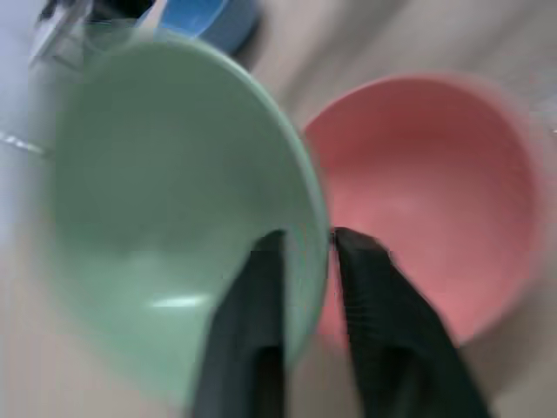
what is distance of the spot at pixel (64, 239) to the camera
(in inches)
5.9 inches
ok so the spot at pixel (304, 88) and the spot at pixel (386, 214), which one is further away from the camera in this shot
the spot at pixel (304, 88)
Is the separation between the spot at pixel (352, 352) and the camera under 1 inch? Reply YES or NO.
NO
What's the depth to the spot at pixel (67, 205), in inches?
5.9 inches
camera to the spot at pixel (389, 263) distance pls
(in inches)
3.0 inches
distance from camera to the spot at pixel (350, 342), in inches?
3.0 inches
